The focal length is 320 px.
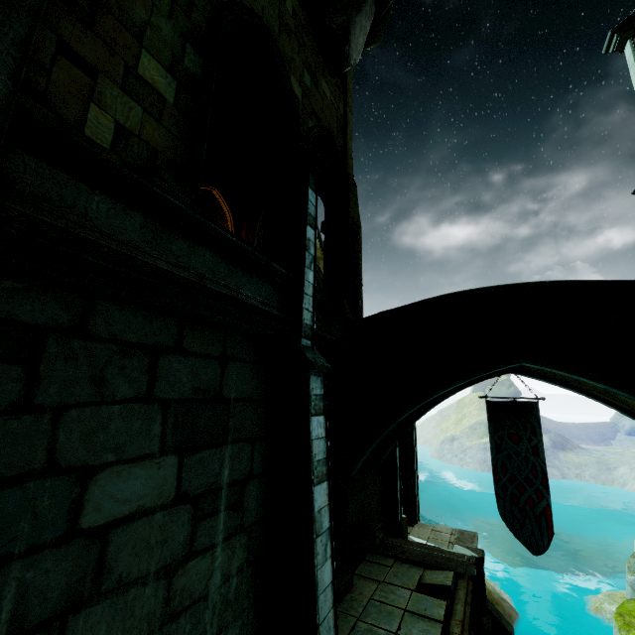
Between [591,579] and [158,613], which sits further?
[591,579]

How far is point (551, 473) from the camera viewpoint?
152 feet

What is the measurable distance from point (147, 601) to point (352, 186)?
408 inches

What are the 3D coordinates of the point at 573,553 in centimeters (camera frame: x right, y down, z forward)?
(2683, 2465, 3322)

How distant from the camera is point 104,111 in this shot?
3.54 meters

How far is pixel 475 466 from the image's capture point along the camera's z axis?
4984 centimetres

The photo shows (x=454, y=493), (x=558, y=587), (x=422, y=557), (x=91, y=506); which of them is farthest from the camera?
(x=454, y=493)

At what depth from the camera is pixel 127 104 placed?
3785 millimetres

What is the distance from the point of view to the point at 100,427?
3176mm

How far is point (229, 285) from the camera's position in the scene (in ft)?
16.1

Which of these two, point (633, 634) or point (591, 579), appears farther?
point (591, 579)

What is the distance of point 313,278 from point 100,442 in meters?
4.70

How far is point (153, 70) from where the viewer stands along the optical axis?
4.14 metres

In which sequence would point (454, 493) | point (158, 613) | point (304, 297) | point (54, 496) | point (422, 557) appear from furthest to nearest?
point (454, 493), point (422, 557), point (304, 297), point (158, 613), point (54, 496)

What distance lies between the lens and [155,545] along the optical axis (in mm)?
3572

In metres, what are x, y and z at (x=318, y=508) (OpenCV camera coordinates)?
(0.03, 3.25, 5.39)

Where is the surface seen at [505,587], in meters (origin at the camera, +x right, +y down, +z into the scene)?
(11.23, 16.15, 18.97)

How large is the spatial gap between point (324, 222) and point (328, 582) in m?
8.72

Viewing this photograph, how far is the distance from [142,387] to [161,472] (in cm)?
104

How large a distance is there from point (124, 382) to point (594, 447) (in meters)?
82.6

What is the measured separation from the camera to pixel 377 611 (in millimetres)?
7000

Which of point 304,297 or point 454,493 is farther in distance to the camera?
point 454,493

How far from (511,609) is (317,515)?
18935mm
